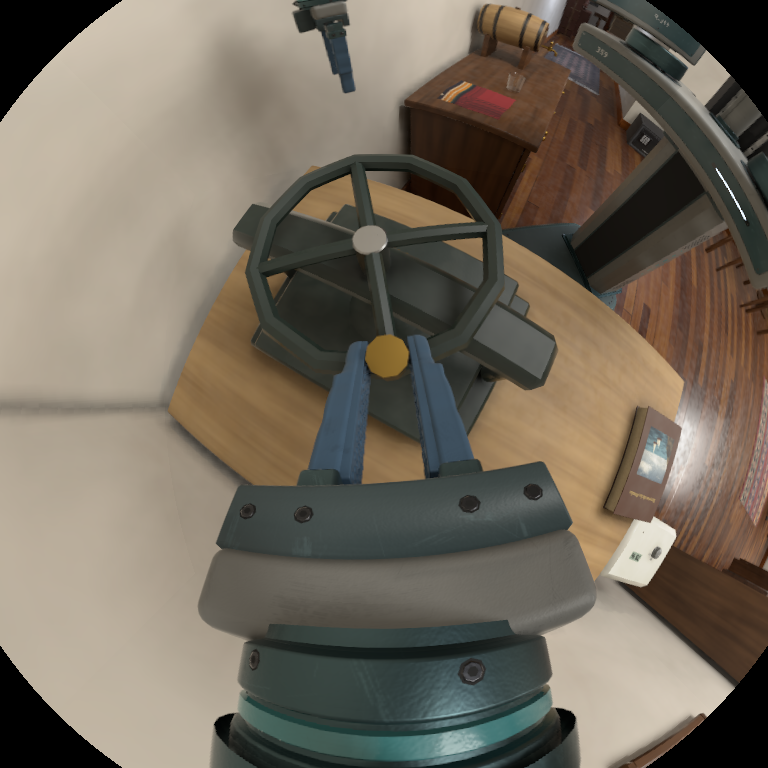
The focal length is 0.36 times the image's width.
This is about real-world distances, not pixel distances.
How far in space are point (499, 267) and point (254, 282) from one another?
189 millimetres

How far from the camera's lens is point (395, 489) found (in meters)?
0.061

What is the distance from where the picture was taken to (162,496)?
11.21 inches

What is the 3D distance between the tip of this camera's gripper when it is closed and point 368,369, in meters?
0.025

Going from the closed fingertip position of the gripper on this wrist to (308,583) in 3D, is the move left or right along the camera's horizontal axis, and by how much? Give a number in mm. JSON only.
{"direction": "left", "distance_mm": 17}

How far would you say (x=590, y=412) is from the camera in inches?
15.72

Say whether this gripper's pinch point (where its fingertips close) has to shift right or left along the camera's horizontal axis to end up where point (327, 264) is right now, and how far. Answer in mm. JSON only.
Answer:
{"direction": "left", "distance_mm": 56}

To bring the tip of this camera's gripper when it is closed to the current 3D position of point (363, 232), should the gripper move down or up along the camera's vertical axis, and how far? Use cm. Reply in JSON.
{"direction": "up", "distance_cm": 9.7}

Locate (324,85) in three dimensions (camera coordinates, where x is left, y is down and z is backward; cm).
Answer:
(13.0, -65.3, -35.0)

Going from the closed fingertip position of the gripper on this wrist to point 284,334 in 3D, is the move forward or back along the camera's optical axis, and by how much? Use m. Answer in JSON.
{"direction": "forward", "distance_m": 0.025}

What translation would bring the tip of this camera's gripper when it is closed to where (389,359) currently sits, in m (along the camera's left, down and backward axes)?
(0.000, 0.008, 0.029)

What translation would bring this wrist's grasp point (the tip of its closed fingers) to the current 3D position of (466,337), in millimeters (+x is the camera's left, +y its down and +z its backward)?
(-53, -12, -16)

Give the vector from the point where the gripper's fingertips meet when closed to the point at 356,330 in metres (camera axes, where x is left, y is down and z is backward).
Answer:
(0.039, -0.051, -0.199)

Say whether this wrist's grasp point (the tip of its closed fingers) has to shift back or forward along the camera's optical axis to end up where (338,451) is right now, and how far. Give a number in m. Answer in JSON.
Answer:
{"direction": "back", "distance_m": 0.080}

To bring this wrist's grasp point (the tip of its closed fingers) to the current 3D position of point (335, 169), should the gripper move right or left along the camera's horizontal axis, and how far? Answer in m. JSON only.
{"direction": "left", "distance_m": 0.047}

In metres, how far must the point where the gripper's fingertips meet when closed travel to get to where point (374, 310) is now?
0.042

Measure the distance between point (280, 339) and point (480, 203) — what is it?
19.2cm

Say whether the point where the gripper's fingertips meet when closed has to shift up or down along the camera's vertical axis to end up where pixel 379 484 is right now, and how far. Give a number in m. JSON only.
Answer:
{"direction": "down", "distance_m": 0.043}

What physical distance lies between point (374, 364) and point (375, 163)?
20.0cm

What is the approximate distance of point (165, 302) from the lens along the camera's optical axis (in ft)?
1.287
